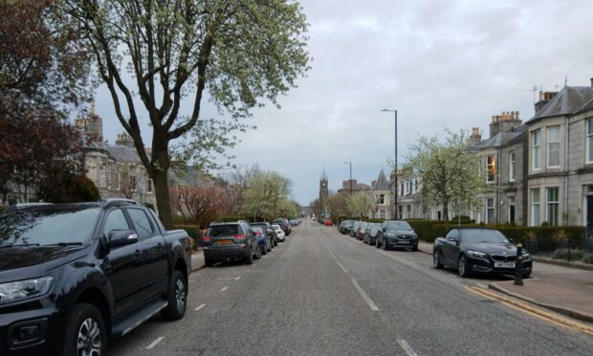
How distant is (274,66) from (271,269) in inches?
270

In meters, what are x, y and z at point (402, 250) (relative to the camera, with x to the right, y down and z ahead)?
(5.96, 4.07, 27.48)

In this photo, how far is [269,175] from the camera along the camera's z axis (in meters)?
53.1

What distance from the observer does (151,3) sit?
1427 centimetres

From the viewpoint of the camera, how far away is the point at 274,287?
11672 millimetres

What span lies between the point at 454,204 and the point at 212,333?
26651 millimetres

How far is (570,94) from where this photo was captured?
2684cm

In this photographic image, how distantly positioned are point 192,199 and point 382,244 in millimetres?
15671

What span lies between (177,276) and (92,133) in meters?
4.54

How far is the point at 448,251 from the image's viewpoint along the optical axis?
15453mm

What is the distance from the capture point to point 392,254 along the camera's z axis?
2403 centimetres

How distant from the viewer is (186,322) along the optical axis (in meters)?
7.78

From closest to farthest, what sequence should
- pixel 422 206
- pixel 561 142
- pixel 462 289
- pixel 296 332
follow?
pixel 296 332 → pixel 462 289 → pixel 561 142 → pixel 422 206

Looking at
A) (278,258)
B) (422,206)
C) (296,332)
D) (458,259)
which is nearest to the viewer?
(296,332)

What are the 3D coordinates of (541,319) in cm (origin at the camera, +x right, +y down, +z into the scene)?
(406, 233, 807)

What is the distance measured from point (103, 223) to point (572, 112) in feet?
85.7

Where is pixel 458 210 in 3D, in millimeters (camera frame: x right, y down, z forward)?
(9875, 1952, 29703)

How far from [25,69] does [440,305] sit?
897cm

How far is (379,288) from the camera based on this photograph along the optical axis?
11.5m

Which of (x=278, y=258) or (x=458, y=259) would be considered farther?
(x=278, y=258)

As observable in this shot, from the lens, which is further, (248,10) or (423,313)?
(248,10)

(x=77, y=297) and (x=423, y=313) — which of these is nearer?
(x=77, y=297)

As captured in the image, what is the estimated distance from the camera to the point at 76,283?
4676mm
